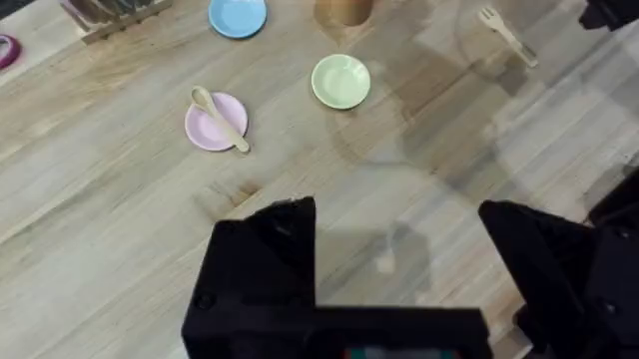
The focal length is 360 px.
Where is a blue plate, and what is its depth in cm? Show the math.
Position in the image: (236, 15)
Edges: (209, 19), (265, 19)
Size in pixels = 265 - 209 = 56 px
Actual size ≈ 7.6 cm
Depth = focal length · actual size / size in pixels = 360 · 7.6 / 56 = 48.9 cm
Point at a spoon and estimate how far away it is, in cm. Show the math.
Position in the image: (201, 95)
Edges: (193, 89), (250, 148)
Size in pixels = √((250 - 193)² + (148 - 89)²) = 82 px
Actual size ≈ 11.0 cm
Depth = focal length · actual size / size in pixels = 360 · 11.0 / 82 = 48.3 cm
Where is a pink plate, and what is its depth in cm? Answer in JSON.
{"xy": [205, 135], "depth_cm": 47.0}
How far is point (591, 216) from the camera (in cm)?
47.3
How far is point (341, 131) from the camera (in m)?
0.484
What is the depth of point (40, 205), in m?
0.446
